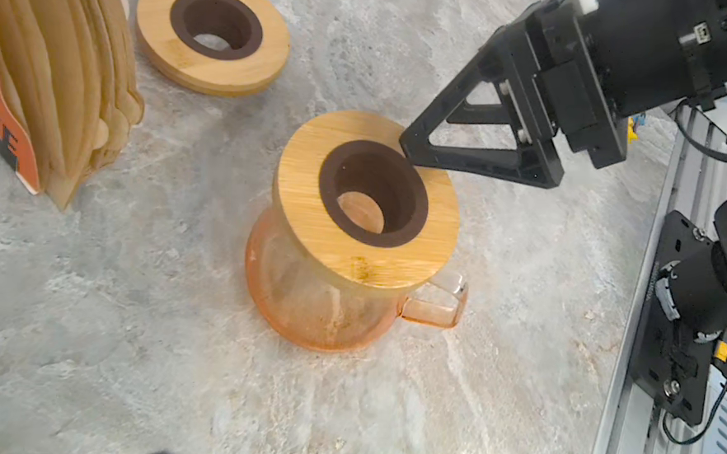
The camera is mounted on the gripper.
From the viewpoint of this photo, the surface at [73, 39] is 12.1 inches away.
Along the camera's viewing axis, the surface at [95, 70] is 12.4 inches out.
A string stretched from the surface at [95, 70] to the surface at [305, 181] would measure 5.1 inches.
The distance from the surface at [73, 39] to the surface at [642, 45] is 11.1 inches.
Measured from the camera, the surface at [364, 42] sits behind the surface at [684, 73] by 11.0 inches.
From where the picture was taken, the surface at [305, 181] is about 11.1 inches away.
